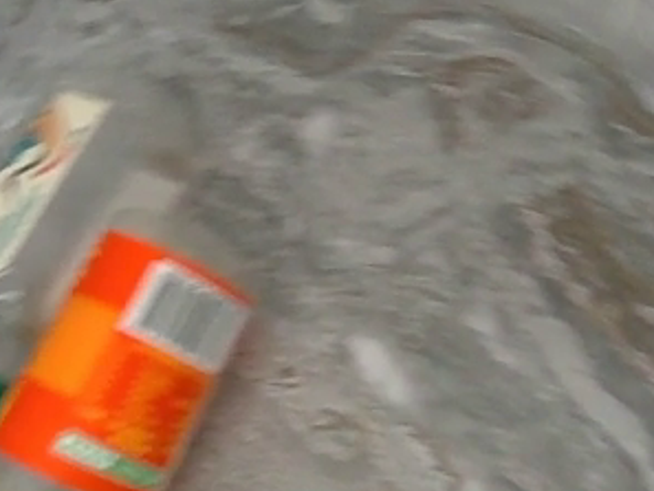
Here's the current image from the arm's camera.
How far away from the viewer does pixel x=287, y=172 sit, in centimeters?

Pixel x=287, y=172 appears at a camera distance of 35.5 cm.

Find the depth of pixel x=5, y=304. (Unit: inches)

Pixel x=5, y=304 lies at roughly 12.0 in from the camera.

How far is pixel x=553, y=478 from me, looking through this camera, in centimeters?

The range from the camera to pixel x=553, y=478 is 26.4 cm.

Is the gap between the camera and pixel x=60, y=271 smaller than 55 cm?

Yep

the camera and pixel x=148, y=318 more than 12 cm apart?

Yep

